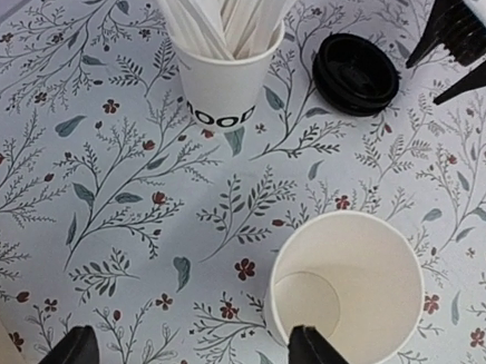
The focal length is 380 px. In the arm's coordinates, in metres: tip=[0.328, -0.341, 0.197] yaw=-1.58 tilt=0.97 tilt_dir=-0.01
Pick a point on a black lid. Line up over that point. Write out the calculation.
Black lid: at (357, 78)
Spot straight below the gripper: (195, 350)
Gap right in the picture: about 0.169 m
Gap up in the picture: about 0.248 m
Picture right, in the arm's axes = (cos(yaw), sin(yaw)) = (cos(-1.58), sin(-1.58)) = (-0.009, -1.000)
Picture up, in the arm's axes = (-sin(yaw), cos(yaw)) = (1.000, -0.009)
Move = gap right * picture right + gap up * picture up = 0.169 * (-0.009, -1.000) + 0.248 * (1.000, -0.009) = (0.246, -0.171) m
New position = tip + move = (0.328, -0.341) + (0.246, -0.171) = (0.574, -0.512) m
Length of the move = sqrt(0.246^2 + (-0.171)^2) = 0.300 m
Lined up to begin with (within 0.02 m)? 0.300 >= 0.02, so no
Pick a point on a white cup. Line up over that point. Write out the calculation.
White cup: at (347, 275)
Spot straight below the gripper: (195, 350)
Gap right in the picture: about 0.110 m
Gap up in the picture: about 0.047 m
Picture right, in the arm's axes = (cos(yaw), sin(yaw)) = (cos(-1.58), sin(-1.58)) = (-0.009, -1.000)
Picture up, in the arm's axes = (-sin(yaw), cos(yaw)) = (1.000, -0.009)
Move = gap right * picture right + gap up * picture up = 0.110 * (-0.009, -1.000) + 0.047 * (1.000, -0.009) = (0.046, -0.110) m
New position = tip + move = (0.328, -0.341) + (0.046, -0.110) = (0.374, -0.451) m
Length of the move = sqrt(0.046^2 + (-0.110)^2) = 0.119 m
Lined up to begin with (within 0.02 m)? 0.119 >= 0.02, so no
